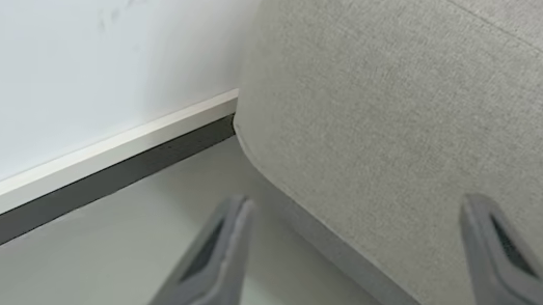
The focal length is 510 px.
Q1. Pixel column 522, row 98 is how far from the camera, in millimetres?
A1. That's 297mm.

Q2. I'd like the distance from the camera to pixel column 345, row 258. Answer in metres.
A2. 0.481m, roughly.

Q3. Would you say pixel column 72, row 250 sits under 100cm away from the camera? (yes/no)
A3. Yes.

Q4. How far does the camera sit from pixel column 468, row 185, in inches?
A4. It's 12.8in away.

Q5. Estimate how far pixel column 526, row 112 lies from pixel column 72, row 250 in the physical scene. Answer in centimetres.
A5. It comes to 43.2cm.

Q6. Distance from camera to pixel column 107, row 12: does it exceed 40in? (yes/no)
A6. No.

